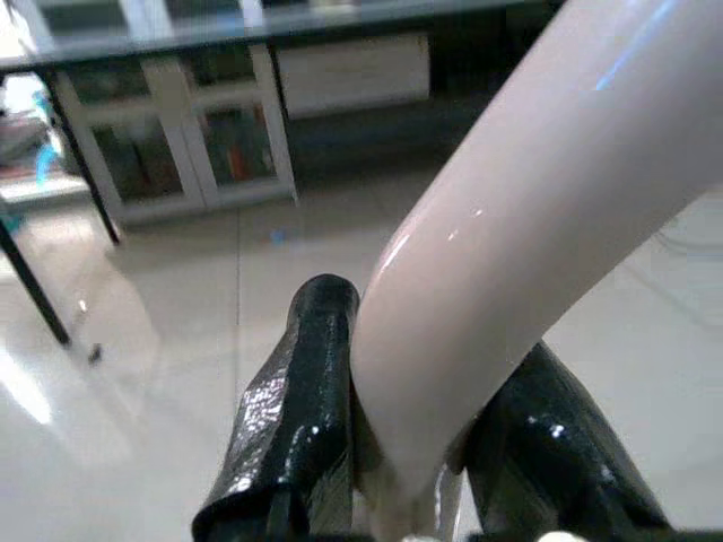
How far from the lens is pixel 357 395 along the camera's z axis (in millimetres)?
61

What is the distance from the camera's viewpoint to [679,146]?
0.224ft

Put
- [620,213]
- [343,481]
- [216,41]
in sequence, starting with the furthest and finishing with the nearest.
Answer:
[216,41]
[620,213]
[343,481]

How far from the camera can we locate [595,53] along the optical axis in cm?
6.3

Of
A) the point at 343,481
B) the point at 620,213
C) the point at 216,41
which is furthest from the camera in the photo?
the point at 216,41

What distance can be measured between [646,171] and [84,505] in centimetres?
103.1

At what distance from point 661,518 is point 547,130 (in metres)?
0.063

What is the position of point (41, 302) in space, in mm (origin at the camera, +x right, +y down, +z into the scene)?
(-782, 83, 1115)

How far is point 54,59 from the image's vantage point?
89.6cm

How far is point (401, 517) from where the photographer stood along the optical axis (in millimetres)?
71

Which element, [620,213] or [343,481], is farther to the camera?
[620,213]

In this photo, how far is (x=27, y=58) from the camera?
0.894m

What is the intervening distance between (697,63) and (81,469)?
1086mm

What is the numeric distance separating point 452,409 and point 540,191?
0.037 m

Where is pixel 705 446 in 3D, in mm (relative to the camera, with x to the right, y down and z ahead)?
(580, 302, 777)

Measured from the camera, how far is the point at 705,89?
0.063 metres

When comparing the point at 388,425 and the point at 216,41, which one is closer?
the point at 388,425

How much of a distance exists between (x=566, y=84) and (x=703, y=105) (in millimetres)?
19

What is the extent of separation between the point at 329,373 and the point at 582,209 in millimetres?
49

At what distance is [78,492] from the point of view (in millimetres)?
844

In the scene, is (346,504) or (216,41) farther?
(216,41)

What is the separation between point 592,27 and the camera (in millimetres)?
63

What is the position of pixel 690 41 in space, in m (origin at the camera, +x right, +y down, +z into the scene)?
(0.044, -0.030, 0.061)
